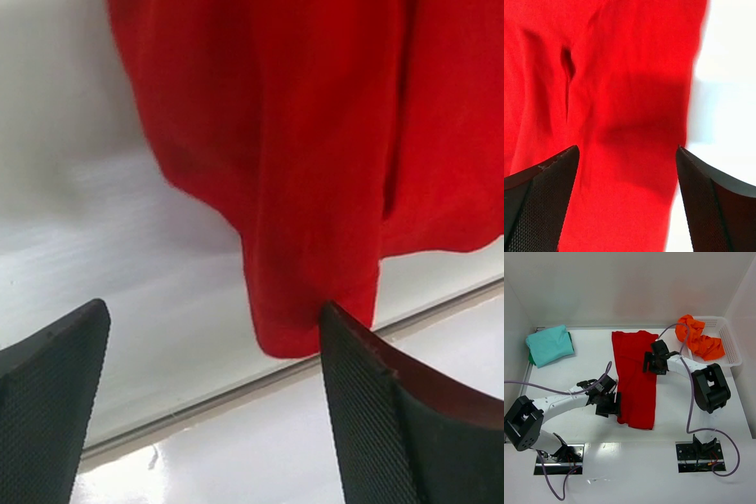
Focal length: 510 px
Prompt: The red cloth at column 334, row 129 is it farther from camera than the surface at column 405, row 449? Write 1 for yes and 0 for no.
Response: 1

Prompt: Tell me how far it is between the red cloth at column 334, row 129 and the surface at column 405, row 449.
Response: 8.6 centimeters

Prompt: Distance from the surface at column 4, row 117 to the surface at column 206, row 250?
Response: 8.2 centimeters

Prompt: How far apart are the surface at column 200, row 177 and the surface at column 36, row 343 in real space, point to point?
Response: 7.2 centimeters

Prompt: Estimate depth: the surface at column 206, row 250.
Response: 18.7 centimeters

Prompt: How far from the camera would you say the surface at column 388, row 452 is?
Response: 8.3 centimeters

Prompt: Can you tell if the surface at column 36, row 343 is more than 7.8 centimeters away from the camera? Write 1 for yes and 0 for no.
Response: 1

